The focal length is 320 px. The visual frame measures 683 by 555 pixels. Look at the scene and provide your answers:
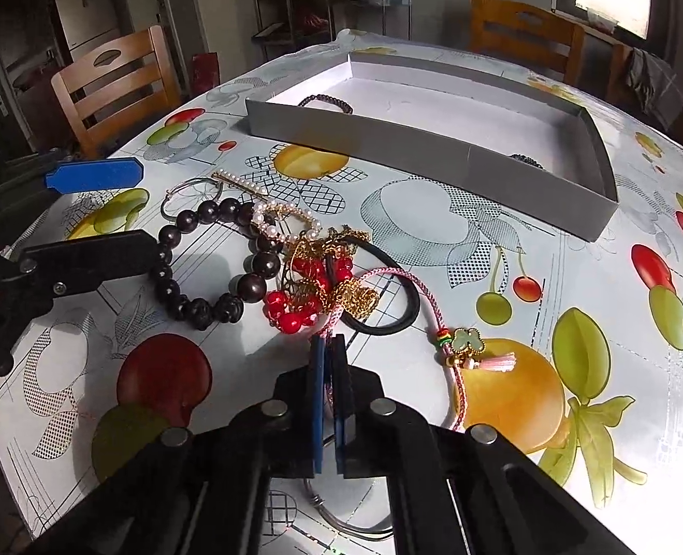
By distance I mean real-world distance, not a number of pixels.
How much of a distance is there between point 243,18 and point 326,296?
8.594ft

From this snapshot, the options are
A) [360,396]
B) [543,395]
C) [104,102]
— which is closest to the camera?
[360,396]

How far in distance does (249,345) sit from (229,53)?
2.514m

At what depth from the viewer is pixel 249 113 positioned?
239 millimetres

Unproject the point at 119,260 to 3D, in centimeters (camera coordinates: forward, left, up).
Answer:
(9.3, 7.8, 0.6)

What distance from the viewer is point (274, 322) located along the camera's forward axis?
142mm

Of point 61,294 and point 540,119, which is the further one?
point 540,119

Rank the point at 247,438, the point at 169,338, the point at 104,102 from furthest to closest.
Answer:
the point at 104,102, the point at 169,338, the point at 247,438

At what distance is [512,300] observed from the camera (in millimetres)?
145

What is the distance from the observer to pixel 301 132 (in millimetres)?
230

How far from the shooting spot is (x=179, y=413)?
11.7 centimetres

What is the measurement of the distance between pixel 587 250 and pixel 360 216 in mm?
154

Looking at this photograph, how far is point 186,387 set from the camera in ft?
0.409

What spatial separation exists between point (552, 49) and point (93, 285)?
1.335 metres

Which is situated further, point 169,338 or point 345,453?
point 169,338

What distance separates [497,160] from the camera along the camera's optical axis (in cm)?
16.5

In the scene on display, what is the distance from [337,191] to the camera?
7.97 inches

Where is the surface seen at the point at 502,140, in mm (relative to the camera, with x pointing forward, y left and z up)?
(241, -146, 121)

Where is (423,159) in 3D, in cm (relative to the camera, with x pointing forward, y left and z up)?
(19.5, -5.5, 7.7)

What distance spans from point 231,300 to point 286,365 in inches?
1.55

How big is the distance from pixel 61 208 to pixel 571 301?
430 millimetres

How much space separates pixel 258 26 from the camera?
1.881 meters

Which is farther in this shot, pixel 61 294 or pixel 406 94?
pixel 406 94
